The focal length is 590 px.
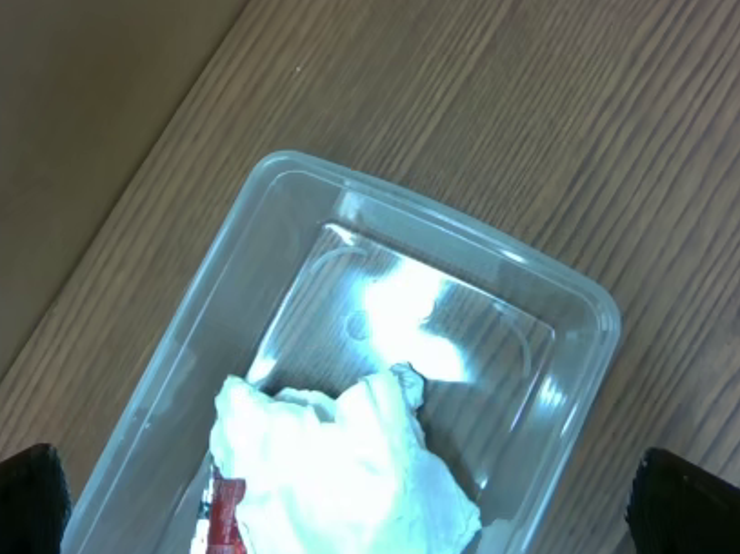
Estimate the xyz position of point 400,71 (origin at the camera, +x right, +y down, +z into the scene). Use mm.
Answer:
(20, -137, 391)

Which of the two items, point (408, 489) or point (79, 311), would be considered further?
point (79, 311)

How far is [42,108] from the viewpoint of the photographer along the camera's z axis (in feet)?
1.069

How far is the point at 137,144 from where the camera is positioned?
40.5 centimetres

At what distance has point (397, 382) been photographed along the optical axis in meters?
0.331

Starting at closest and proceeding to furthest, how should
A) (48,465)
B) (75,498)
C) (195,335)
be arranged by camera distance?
(48,465) → (195,335) → (75,498)

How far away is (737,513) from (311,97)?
1.213 feet

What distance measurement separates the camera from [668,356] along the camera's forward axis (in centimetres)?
33.7

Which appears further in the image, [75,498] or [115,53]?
[75,498]

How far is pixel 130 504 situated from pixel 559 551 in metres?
0.235

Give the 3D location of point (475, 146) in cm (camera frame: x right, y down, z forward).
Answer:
(6.6, -8.3, 37.4)

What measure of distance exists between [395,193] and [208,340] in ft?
0.413

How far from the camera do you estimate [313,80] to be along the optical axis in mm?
402

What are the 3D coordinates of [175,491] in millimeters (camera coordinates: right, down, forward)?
(-121, 133, 362)

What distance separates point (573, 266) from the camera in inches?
13.89

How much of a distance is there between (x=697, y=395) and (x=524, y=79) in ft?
0.697

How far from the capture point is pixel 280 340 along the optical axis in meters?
0.376

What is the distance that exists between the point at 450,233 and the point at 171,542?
262 millimetres

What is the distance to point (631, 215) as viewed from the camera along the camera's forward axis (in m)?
0.352

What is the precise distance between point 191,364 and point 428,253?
0.493ft

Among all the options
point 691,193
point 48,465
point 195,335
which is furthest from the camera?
point 691,193

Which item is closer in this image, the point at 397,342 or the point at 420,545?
the point at 420,545

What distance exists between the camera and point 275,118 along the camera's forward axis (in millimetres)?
402
